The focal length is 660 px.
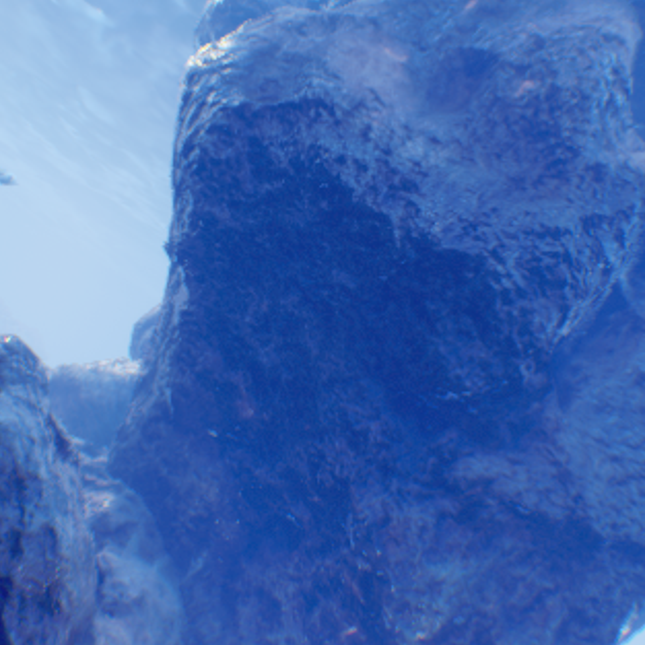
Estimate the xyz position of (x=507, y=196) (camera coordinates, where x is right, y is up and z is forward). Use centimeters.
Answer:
(193, 134, 679)

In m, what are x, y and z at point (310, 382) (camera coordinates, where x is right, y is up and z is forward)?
(-0.14, -0.60, 7.15)

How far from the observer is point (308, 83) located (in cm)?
688

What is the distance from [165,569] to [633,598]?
4.94 meters

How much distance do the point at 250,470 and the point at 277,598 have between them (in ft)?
4.45

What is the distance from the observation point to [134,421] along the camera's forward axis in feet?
27.1

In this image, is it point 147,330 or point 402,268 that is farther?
point 147,330

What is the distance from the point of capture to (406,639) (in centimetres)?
664

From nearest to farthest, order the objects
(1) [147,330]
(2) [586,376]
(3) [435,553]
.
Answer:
(3) [435,553]
(2) [586,376]
(1) [147,330]

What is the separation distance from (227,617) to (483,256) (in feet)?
15.7

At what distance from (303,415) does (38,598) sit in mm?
3144

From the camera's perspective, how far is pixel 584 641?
702cm

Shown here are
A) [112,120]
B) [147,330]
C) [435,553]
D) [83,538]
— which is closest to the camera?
[83,538]

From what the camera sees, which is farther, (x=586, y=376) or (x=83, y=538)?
(x=586, y=376)

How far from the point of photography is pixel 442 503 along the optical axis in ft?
22.3

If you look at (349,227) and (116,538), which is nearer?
(349,227)

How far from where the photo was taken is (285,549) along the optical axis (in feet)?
25.3

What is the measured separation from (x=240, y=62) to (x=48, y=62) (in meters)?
23.7

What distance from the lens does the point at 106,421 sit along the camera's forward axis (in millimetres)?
9987

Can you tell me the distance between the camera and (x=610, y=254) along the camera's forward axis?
701 cm

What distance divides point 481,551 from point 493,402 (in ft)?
4.66

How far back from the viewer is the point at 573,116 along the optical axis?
6.94m

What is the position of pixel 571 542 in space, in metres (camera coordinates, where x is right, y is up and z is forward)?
(2.47, -2.13, 6.89)
